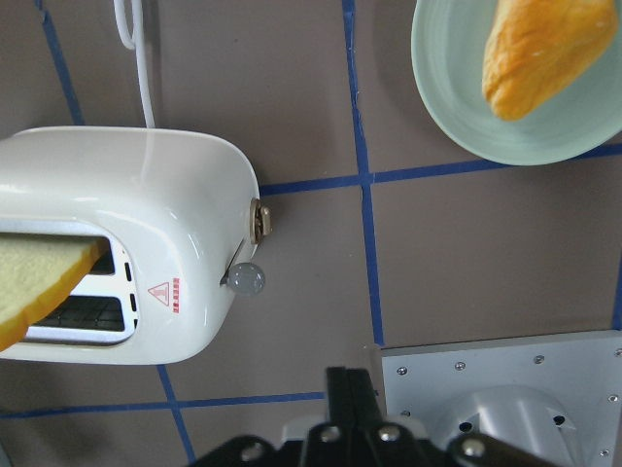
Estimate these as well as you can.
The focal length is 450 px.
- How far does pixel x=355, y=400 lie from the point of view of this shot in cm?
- Around 13.3cm.
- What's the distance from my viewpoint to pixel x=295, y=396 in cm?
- Around 51.0cm.
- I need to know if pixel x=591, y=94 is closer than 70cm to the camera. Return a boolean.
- True
